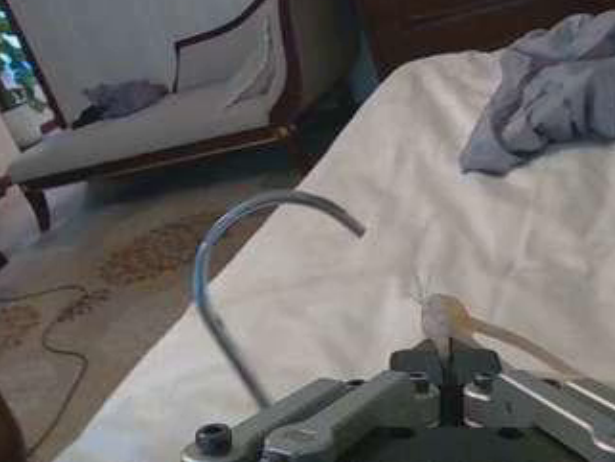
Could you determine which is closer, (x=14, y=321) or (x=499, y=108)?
(x=499, y=108)

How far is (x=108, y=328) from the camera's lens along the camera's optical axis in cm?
258.6

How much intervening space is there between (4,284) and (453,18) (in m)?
2.197

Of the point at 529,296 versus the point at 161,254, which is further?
the point at 161,254

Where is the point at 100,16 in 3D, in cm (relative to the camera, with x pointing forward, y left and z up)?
(411.7, 109.8, 115.5)

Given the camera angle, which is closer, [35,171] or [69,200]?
[35,171]

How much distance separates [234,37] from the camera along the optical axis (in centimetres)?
379.8

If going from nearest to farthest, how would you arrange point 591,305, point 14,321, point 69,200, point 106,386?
point 591,305
point 106,386
point 14,321
point 69,200

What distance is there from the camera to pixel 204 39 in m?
3.877

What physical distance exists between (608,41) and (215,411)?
0.738 metres

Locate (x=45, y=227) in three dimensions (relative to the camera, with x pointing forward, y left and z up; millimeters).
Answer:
(4017, 1324, 27)

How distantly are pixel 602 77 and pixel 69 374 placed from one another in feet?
6.334

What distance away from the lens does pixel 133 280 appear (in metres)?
2.896

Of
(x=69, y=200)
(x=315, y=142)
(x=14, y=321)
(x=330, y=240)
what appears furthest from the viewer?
(x=69, y=200)

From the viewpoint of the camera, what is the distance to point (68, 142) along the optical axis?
3.710m

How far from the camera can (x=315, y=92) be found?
10.443 feet

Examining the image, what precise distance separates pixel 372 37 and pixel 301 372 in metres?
2.611

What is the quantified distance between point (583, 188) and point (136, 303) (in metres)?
2.094

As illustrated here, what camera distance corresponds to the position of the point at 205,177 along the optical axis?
150.11 inches

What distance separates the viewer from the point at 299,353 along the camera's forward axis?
0.717 meters

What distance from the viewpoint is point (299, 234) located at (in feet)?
3.227

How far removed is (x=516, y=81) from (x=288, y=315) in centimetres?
51.5

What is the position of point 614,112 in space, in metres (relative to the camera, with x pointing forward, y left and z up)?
(0.908, -0.388, 0.151)
